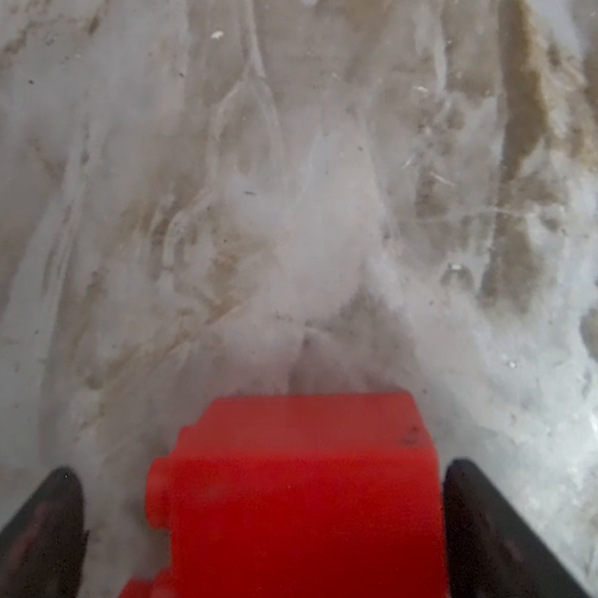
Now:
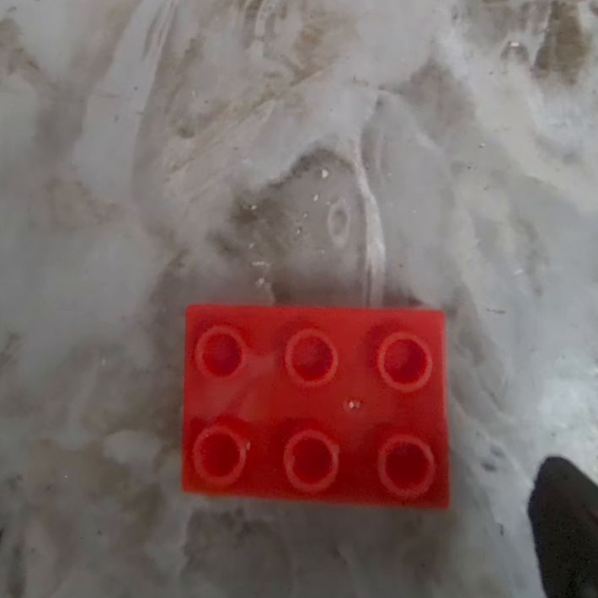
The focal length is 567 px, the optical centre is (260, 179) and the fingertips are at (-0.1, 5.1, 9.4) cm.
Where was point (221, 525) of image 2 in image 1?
out of view
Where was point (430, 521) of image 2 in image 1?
out of view
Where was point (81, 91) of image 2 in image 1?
out of view
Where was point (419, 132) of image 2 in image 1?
[354, 376]
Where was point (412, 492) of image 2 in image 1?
out of view
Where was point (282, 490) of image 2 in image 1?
out of view
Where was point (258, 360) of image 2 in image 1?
out of view
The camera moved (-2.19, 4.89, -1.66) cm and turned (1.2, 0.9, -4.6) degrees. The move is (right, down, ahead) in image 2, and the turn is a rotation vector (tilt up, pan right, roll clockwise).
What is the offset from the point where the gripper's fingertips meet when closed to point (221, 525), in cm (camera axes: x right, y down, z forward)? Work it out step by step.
Match in image 1: out of view, so can't triangulate
Depth by eye ≈ 12.1 cm
Right of the camera ≈ -0.8 cm
Down from the camera ≈ 6.9 cm
Offset = (right, down, depth) - fingertips = (-0.8, 6.9, 12.1) - (-0.1, 5.1, 9.4) = (-0.7, 1.8, 2.7) cm
Is that point where the fingertips would close? no
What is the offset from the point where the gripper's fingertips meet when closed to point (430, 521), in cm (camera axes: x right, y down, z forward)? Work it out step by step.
Match in image 1: out of view, so can't triangulate
Depth by eye ≈ 11.7 cm
Right of the camera ≈ 3.5 cm
Down from the camera ≈ 6.6 cm
Offset = (right, down, depth) - fingertips = (3.5, 6.6, 11.7) - (-0.1, 5.1, 9.4) = (3.6, 1.5, 2.3) cm
Is that point where the fingertips would close? no
